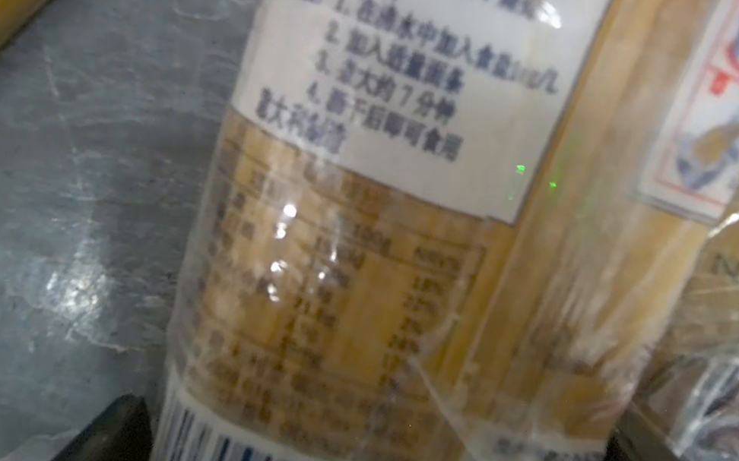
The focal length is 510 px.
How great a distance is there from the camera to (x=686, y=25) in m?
0.055

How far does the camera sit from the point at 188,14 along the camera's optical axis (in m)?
0.084

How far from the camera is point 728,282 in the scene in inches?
3.44

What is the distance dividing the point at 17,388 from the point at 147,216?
39mm

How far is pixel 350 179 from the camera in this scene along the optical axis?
0.055 metres

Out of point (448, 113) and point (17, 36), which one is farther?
point (17, 36)

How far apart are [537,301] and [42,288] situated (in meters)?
0.085

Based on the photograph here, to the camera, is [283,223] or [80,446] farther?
[80,446]

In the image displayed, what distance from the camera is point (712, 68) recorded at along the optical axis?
58 mm

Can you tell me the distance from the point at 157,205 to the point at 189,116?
0.054ft

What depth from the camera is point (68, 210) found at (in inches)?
3.57

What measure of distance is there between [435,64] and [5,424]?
0.102 m

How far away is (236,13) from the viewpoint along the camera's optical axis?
0.085 meters

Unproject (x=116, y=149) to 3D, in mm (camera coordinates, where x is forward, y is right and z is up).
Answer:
(89, -45, 14)

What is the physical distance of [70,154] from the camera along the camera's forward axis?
8.8cm

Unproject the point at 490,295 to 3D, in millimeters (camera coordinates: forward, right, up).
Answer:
(64, 15, -7)

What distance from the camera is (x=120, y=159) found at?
0.294ft

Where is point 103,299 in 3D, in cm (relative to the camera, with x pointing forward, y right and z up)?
(9.7, -4.9, -1.1)

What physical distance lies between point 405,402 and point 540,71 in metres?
0.040

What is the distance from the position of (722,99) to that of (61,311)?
10.9 cm

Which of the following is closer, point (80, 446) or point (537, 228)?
point (537, 228)
